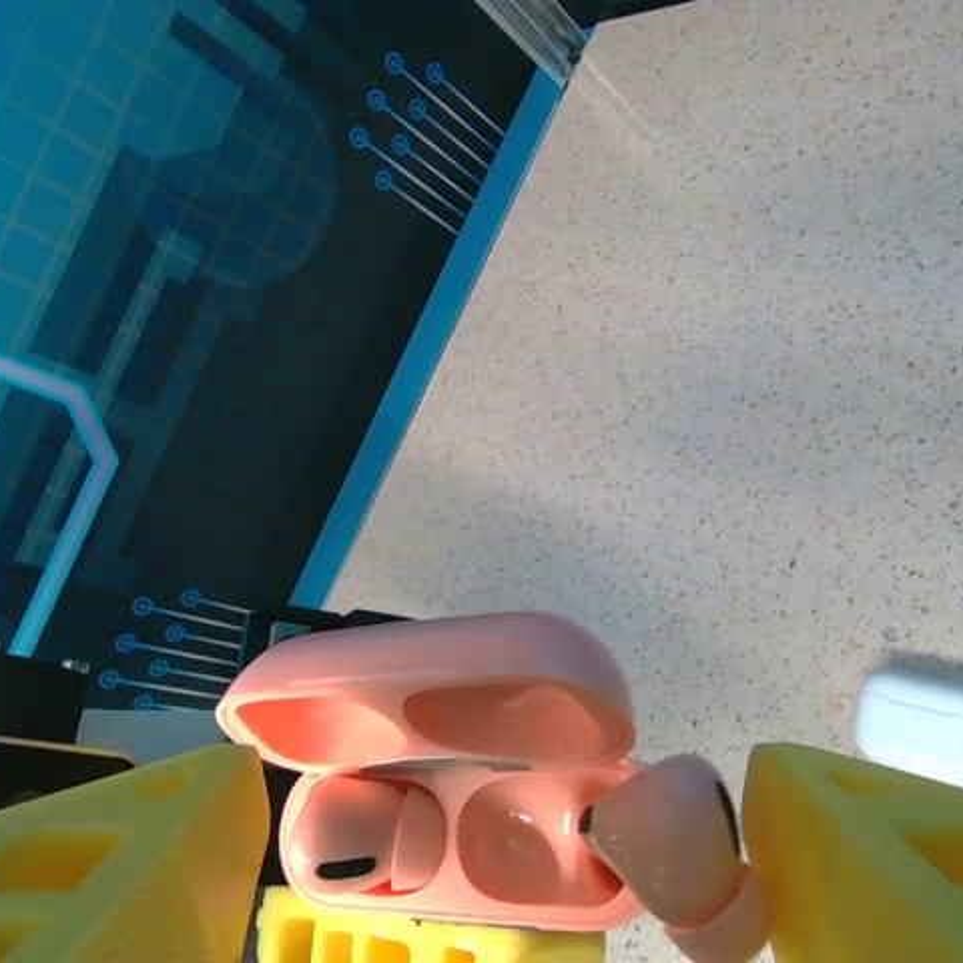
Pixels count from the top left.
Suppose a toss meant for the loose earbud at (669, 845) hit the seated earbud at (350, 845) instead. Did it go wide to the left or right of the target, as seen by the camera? left
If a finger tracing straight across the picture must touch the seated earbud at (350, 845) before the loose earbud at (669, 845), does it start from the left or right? left
